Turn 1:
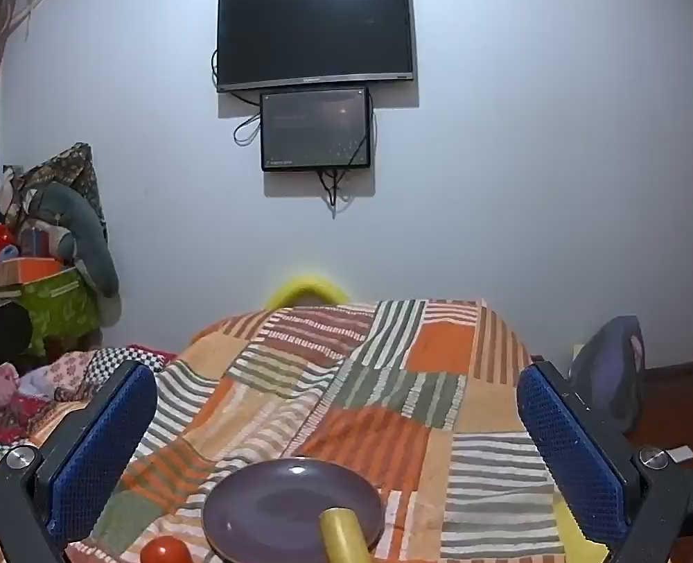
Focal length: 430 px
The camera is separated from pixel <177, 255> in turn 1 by one hundred sixty-four centimetres.
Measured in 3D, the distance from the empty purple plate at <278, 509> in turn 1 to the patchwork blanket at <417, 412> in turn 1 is twenty-eight centimetres.
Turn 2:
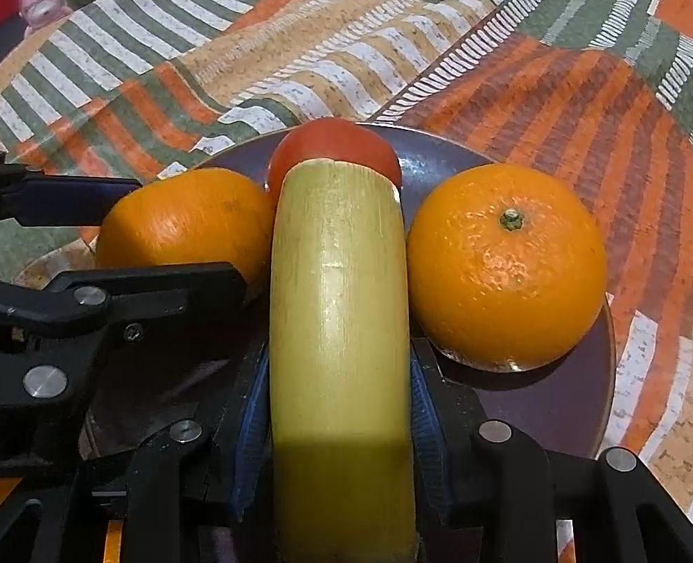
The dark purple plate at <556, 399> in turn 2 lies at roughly twelve centimetres from the camera.
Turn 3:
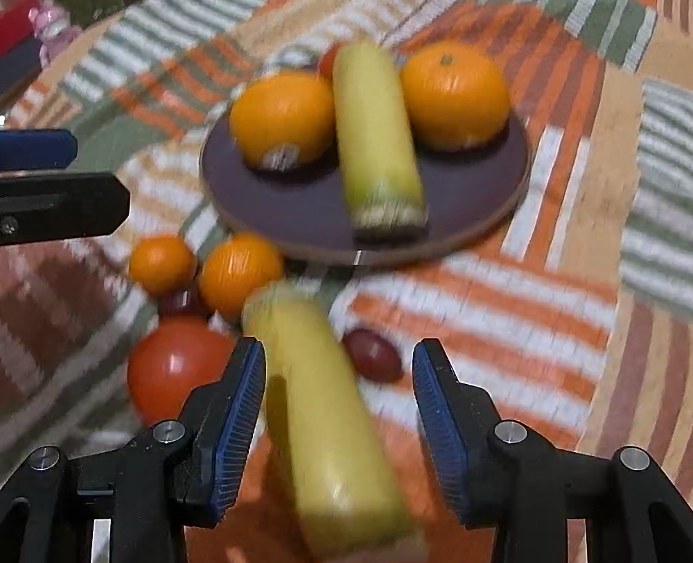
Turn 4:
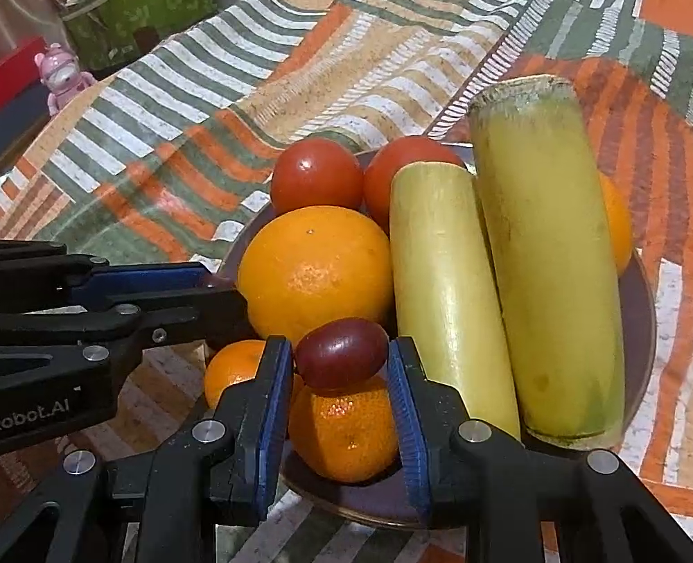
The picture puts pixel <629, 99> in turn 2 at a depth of twenty-one centimetres.
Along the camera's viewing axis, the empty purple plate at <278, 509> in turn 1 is forty-two centimetres out.
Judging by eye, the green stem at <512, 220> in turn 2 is eleven centimetres from the camera.
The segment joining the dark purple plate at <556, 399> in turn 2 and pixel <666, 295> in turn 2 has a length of seven centimetres.
